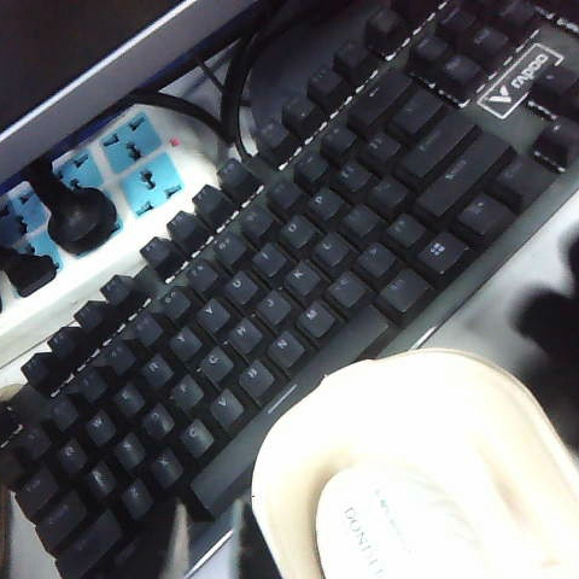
Give the along-axis distance from the fingertip plane to the black keyboard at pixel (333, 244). Roughly is fine.
Around 17 centimeters to go.
Is the black keyboard leftward or rightward of the gripper?
Looks like right.
